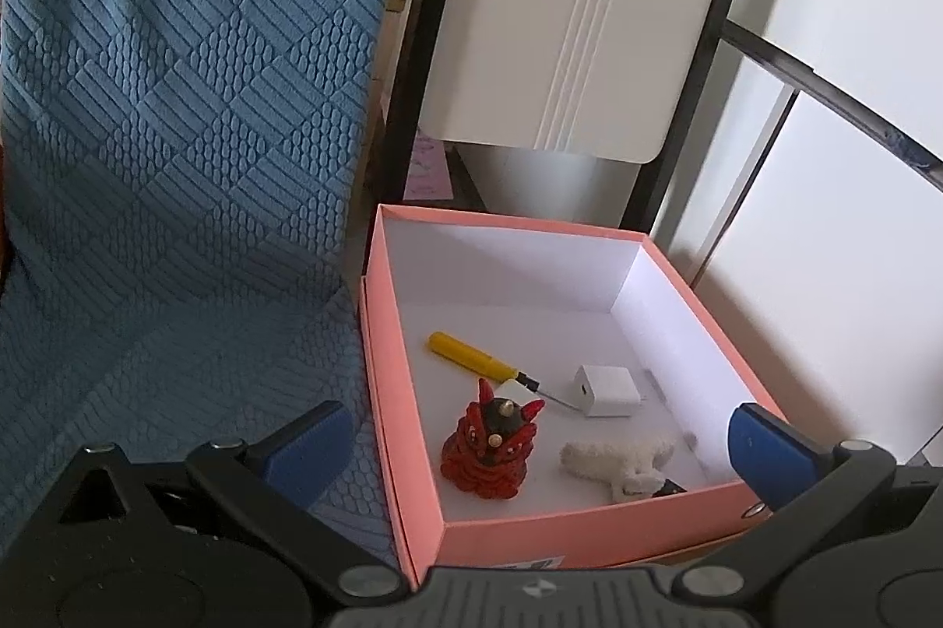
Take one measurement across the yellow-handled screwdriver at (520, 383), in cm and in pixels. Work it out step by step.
Real size ≈ 15.5 cm
Edges: (428, 338), (572, 409)
Size in the image = √((572 - 428)² + (409 - 338)²) = 161 px
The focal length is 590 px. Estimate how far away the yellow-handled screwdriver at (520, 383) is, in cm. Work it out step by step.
Depth = focal length × real size / size in the image = 590 × 15.5 / 161 = 56.8 cm
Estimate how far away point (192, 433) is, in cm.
40.2
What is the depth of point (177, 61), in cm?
39.6
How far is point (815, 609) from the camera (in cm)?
5.4
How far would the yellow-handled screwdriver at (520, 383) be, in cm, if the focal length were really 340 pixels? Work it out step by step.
Depth = focal length × real size / size in the image = 340 × 15.5 / 161 = 32.7 cm
